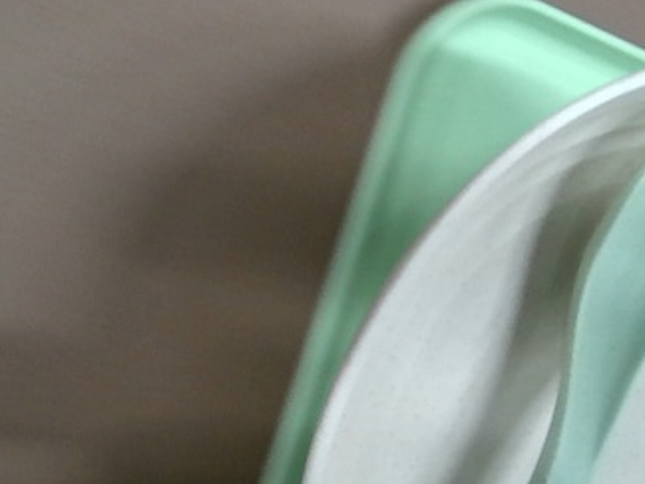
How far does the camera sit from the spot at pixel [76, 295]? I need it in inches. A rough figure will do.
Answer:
It's about 9 in away.
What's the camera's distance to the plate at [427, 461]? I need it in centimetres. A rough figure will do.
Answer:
Roughly 16 cm.
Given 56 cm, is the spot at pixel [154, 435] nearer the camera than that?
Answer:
yes
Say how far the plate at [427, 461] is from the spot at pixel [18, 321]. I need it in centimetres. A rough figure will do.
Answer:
Around 12 cm, point to point.
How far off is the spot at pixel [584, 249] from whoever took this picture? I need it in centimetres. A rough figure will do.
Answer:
It's about 16 cm away.
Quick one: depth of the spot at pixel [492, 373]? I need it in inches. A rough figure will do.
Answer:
7 in or so.
